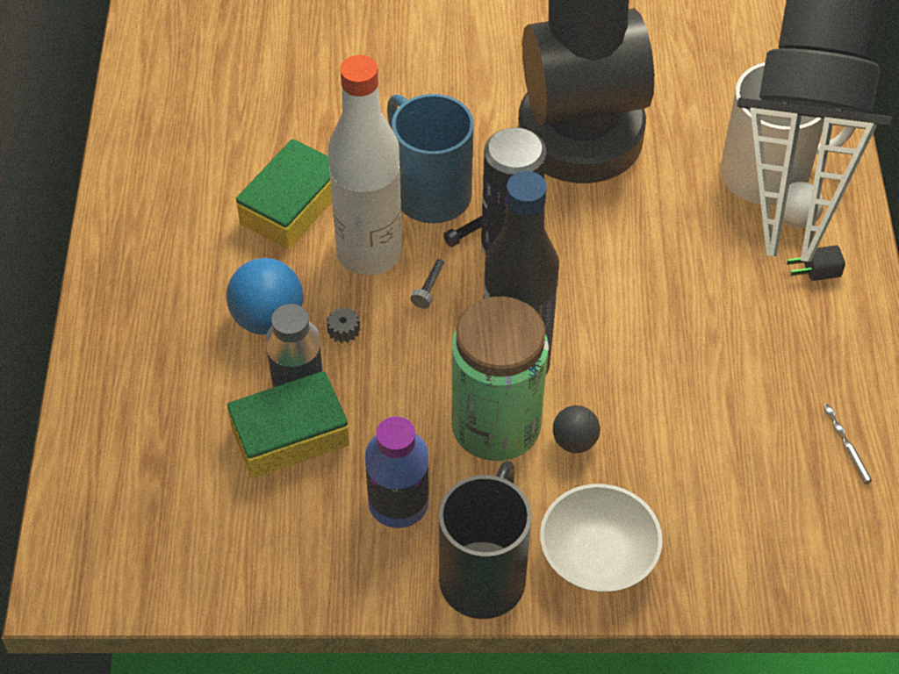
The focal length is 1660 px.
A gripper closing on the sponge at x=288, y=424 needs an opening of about 0.3 feet.
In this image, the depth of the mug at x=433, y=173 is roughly 4.8 feet.
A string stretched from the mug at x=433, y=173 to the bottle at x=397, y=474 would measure 1.0 feet.
